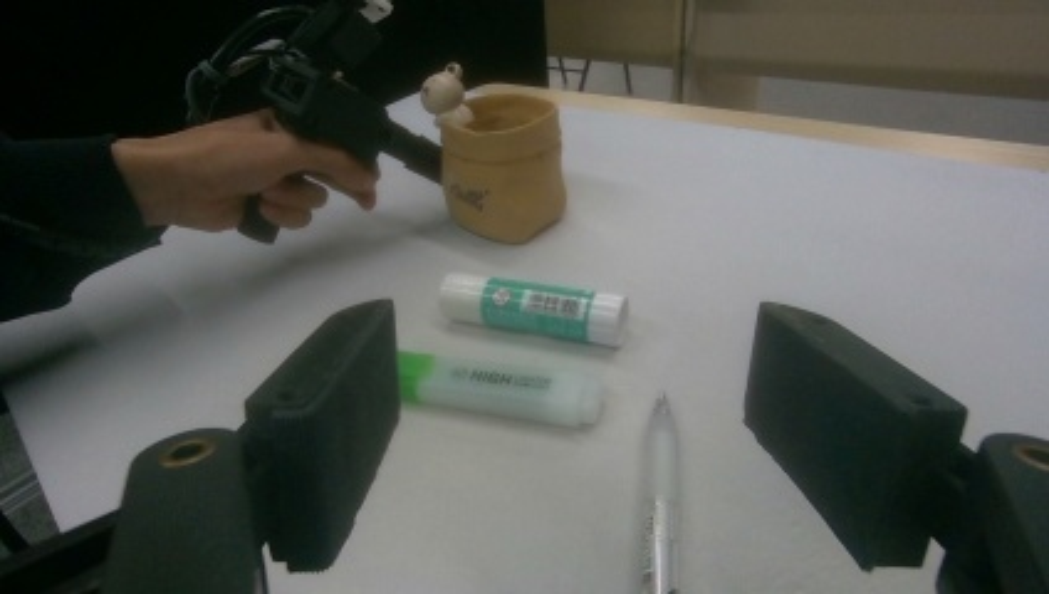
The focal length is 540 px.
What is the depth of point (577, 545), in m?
0.19
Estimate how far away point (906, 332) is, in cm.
24.8
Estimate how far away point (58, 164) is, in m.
0.27
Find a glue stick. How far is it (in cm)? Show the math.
Position in the image: (523, 305)
Opposite edges: (529, 331), (536, 282)
Size in pixels = sqrt((536 - 529)^2 + (331 - 282)^2) = 49 px
Real size: about 2.5 cm
Depth = focal length * real size / size in pixels = 540 * 2.5 / 49 = 27.6 cm
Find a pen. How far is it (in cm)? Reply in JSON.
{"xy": [661, 439], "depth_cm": 20.8}
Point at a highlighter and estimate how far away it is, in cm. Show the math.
Position in the image: (552, 397)
Opposite edges: (494, 415), (502, 364)
Size in pixels = sqrt((502 - 494)^2 + (415 - 364)^2) = 52 px
Real size: about 2.3 cm
Depth = focal length * real size / size in pixels = 540 * 2.3 / 52 = 23.9 cm
